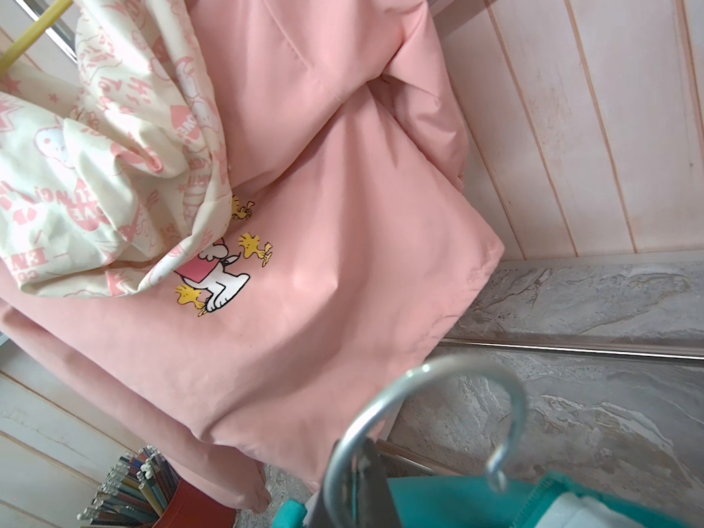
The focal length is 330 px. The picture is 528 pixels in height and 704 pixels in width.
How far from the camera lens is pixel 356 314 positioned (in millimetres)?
352

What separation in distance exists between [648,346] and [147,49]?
46.8 cm

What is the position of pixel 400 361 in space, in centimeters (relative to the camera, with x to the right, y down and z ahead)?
(5.5, 10.4, 37.3)

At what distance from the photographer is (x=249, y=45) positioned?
0.890 ft

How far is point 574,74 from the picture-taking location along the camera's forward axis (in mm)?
356

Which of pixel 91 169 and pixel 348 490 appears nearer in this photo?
pixel 348 490

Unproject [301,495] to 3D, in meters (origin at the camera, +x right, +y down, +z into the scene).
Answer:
(-0.074, 0.318, 0.479)

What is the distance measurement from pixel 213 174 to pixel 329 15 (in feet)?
0.483

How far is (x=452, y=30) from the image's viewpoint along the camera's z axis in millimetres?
401

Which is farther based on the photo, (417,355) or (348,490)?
(417,355)

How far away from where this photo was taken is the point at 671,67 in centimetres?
31.0

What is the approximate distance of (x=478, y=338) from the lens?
1.509ft

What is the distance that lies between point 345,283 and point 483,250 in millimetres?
150

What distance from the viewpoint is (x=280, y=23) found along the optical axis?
0.858ft

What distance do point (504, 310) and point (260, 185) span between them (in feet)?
1.216

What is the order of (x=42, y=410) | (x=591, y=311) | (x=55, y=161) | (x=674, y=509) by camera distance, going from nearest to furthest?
1. (x=55, y=161)
2. (x=674, y=509)
3. (x=591, y=311)
4. (x=42, y=410)

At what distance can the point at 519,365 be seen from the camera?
0.402 metres

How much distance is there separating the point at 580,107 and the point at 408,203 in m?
0.234

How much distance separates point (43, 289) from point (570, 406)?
1.546 ft

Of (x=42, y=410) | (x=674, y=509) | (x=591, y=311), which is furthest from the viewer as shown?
(x=42, y=410)

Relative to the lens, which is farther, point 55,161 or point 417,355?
point 417,355

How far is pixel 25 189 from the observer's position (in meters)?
0.203

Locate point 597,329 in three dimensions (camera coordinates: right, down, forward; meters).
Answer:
(0.283, 0.071, 0.372)
